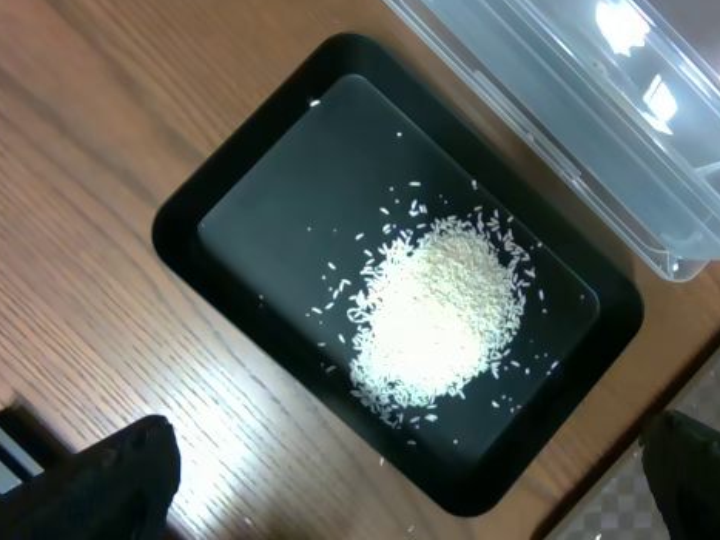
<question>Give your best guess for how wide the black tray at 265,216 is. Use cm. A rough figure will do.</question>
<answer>The black tray at 265,216 measures 20 cm across.</answer>
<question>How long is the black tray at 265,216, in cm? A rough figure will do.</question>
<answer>In the real world, the longest dimension of the black tray at 265,216 is about 30 cm.</answer>
